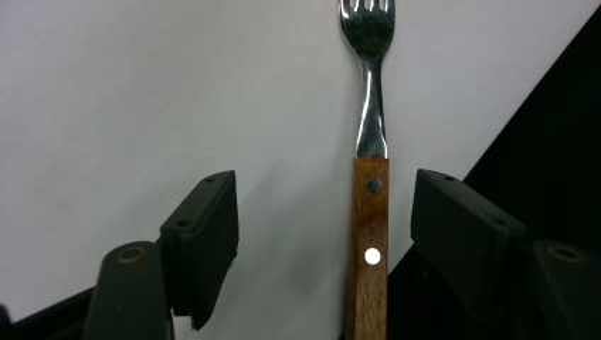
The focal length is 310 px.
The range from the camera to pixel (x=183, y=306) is 67 millimeters.
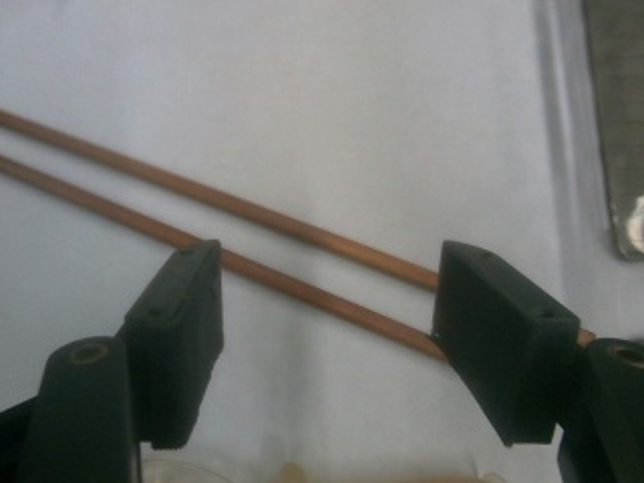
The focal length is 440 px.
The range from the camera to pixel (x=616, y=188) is 187 millimeters.
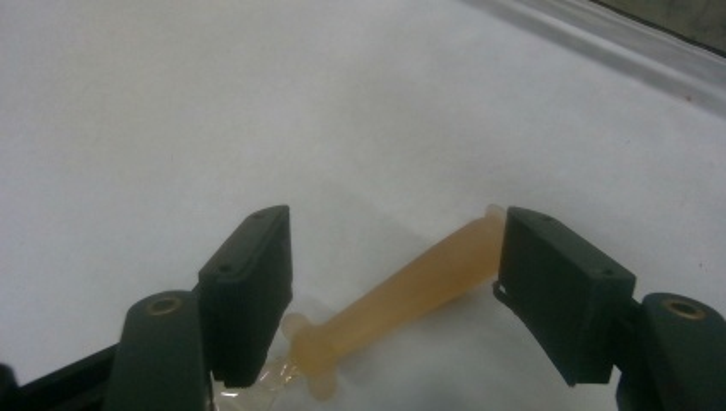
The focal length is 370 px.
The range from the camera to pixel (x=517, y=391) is 118 millimeters.
